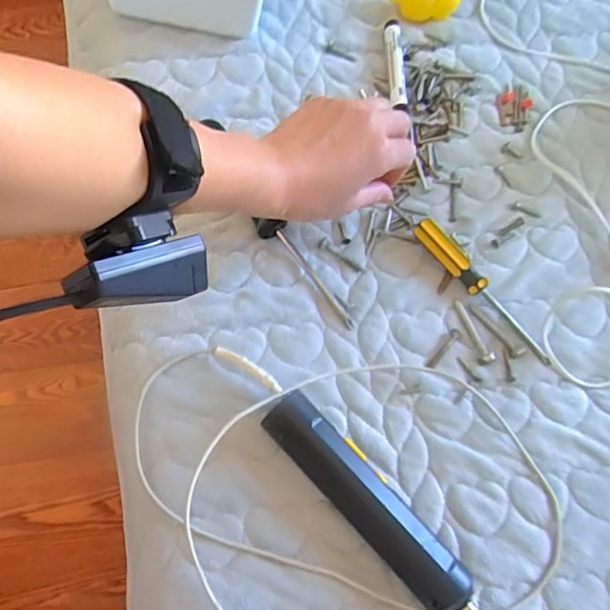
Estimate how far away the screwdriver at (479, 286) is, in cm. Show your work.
Edges: (417, 223), (550, 363)
Physical size across the view ≈ 14.8 cm
Size in the image = √((550 − 417)² + (363 − 223)²) = 193 px
Focal length ≈ 520 px
Distance from the camera = focal length × physical size / size in the image = 520 × 14.8 / 193 = 39.9 cm
